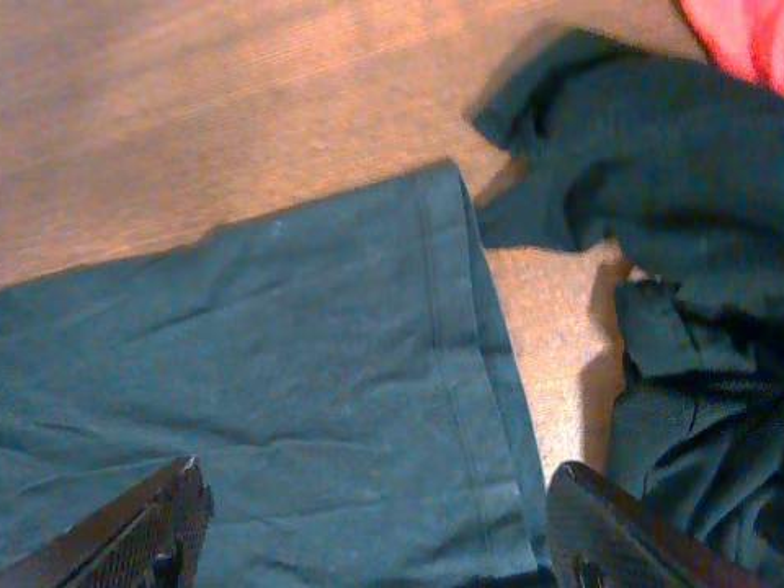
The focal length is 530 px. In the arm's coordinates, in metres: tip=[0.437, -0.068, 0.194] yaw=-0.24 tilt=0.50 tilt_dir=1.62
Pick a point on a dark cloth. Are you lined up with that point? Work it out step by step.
Dark cloth: pixel (683, 165)
Spot straight below the gripper: (434, 373)
Error right in the picture ≈ 0.124 m
Error up in the picture ≈ 0.107 m
Picture right, in the arm's axes = (cos(yaw), sin(yaw)) = (cos(-0.24), sin(-0.24)) = (0.971, -0.238)
Picture up, in the arm's axes = (-sin(yaw), cos(yaw)) = (0.238, 0.971)
Move = error right × picture right + error up × picture up = 0.124 × (0.971, -0.238) + 0.107 × (0.238, 0.971) = (0.146, 0.074) m
Target = tip + move = (0.437, -0.068) + (0.146, 0.074) = (0.583, 0.006) m
Length of the move = √(0.146² + 0.074²) = 0.164 m
Lined up (within 0.02 m)? 0.164 ≥ 0.02, so no
